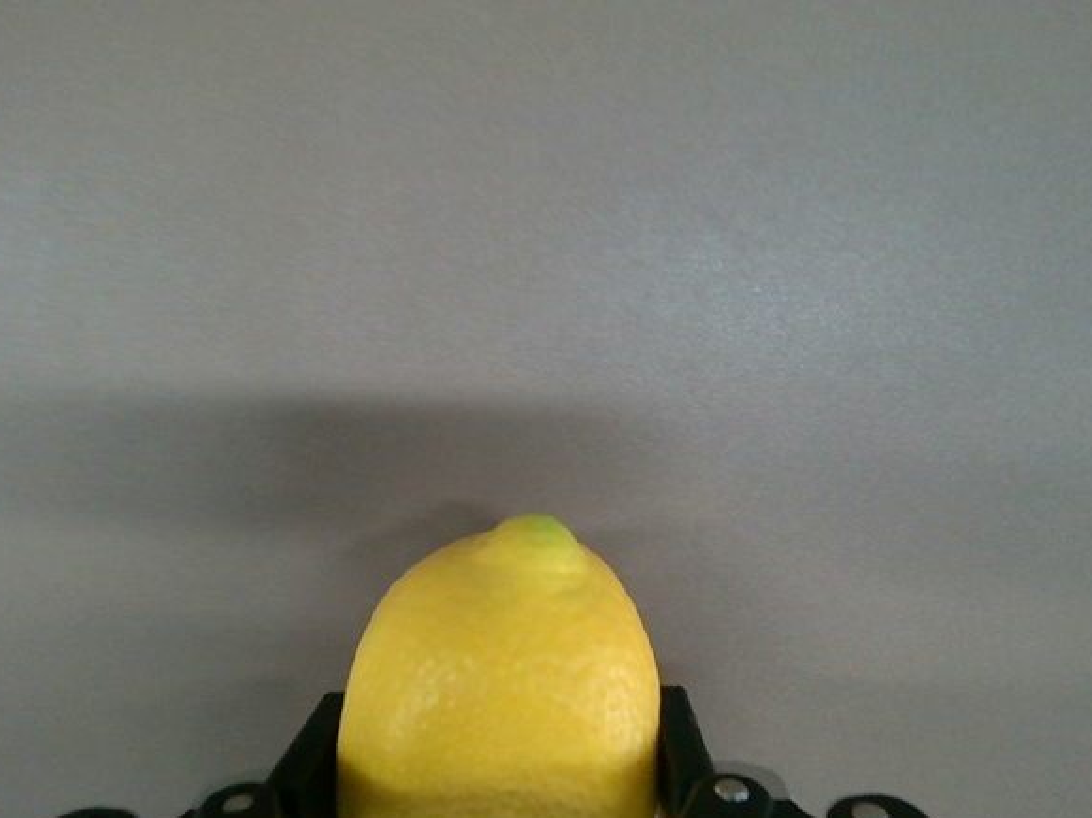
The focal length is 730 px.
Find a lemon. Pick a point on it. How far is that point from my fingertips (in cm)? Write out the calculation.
Where the fingertips would meet: pixel (503, 720), depth: about 16.4 cm
Lemon: pixel (502, 707), depth: about 12.5 cm
Ahead = object depth - fingertip depth = 12.5 - 16.4 = -3.9 cm
Right of the fingertips: about 0.2 cm
Down from the fingertips: about -1.6 cm
Distance = sqrt(ahead^2 + right^2 + down^2) = sqrt((-3.9)^2 + 0.2^2 + (-1.6)^2) = 4.2 cm
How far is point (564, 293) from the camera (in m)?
0.173
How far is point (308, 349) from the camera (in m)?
0.176
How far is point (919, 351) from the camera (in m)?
0.174
